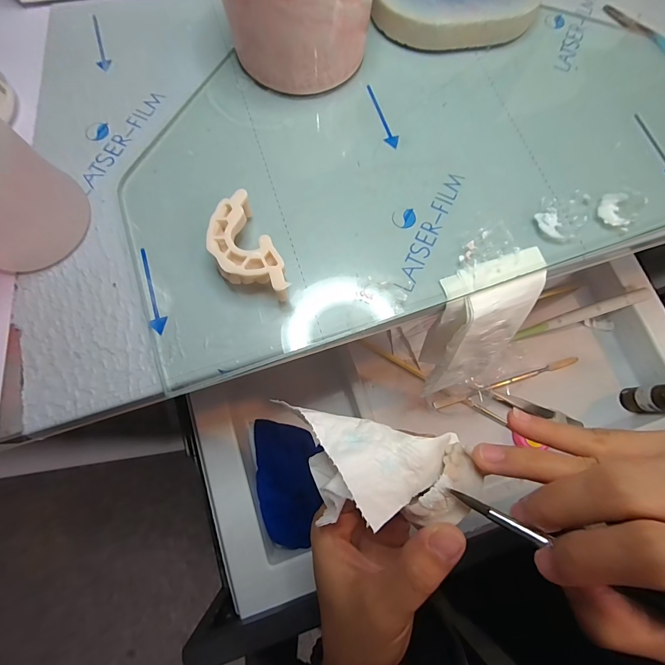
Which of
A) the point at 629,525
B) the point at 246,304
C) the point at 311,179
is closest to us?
the point at 629,525

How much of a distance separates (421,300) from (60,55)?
27.9 cm

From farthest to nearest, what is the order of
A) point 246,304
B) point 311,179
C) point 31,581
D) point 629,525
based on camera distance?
point 31,581 → point 311,179 → point 246,304 → point 629,525

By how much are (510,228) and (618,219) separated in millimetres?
59

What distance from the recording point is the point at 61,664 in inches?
33.45

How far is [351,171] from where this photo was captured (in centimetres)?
19.8

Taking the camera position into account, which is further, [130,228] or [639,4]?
[639,4]

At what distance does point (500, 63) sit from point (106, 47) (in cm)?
25.1

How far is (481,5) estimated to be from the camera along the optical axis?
211 millimetres

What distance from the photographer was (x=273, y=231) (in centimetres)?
18.5

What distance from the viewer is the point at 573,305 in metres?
0.370

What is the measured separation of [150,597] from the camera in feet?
2.892

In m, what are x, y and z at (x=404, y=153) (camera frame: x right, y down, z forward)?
(0.042, -0.103, 0.201)

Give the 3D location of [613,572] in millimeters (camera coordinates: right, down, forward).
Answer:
(89, 75, 106)

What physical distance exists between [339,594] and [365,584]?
0.017m

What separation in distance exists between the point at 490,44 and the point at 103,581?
49.86 inches

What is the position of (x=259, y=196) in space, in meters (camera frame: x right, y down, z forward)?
(-0.040, -0.075, 0.192)

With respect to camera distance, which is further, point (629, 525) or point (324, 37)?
point (324, 37)

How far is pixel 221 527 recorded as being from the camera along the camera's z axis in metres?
0.272

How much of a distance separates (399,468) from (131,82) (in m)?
0.274

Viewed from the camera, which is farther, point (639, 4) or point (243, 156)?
point (639, 4)

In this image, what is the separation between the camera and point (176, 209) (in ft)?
0.623

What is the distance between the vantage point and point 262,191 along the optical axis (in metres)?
0.193
